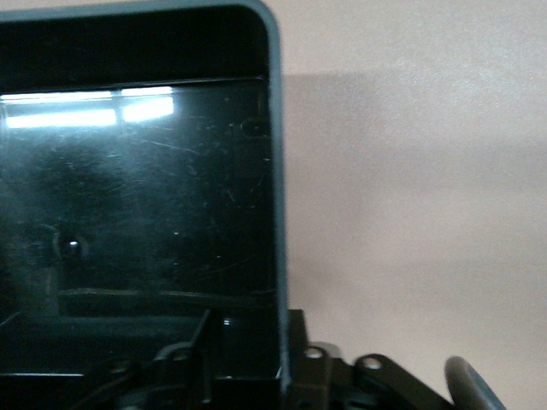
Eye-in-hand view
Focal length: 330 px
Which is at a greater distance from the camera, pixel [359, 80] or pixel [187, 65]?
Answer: pixel [359, 80]
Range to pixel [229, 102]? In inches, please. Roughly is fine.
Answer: 8
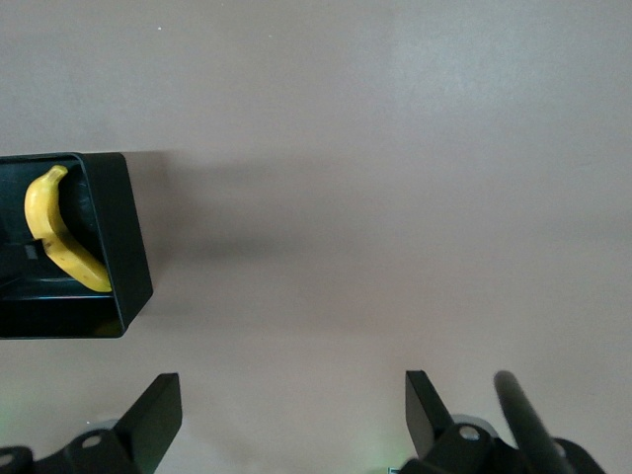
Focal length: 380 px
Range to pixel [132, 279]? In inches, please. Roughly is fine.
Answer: 21
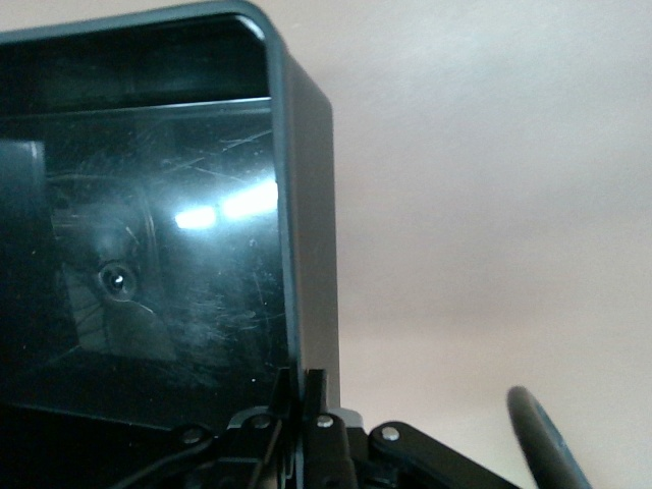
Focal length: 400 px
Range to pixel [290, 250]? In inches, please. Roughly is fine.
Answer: 5
